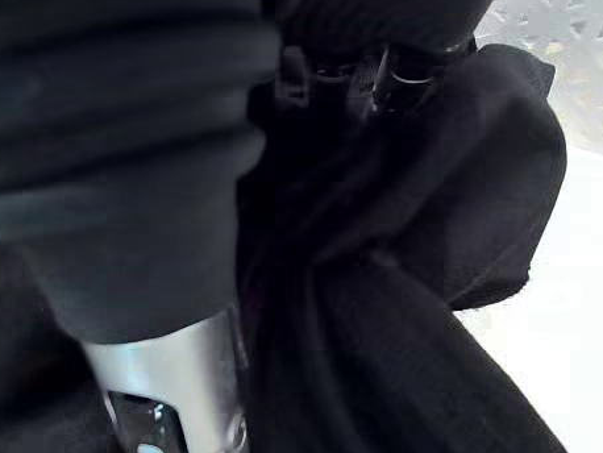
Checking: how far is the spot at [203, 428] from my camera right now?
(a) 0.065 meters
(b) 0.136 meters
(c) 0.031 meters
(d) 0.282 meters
(a)
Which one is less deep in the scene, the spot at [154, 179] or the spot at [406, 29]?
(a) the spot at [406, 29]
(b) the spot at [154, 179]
(b)
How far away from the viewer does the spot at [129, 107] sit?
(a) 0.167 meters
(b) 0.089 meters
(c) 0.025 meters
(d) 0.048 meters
(d)
